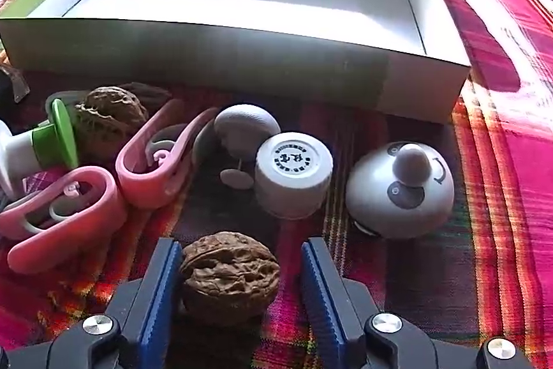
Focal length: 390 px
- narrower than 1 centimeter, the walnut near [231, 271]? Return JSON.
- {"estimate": false}
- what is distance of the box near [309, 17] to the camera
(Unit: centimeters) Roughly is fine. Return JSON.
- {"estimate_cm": 23}
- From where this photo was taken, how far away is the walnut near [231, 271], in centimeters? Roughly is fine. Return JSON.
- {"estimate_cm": 10}
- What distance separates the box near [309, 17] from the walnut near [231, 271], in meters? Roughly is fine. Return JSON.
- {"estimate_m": 0.18}
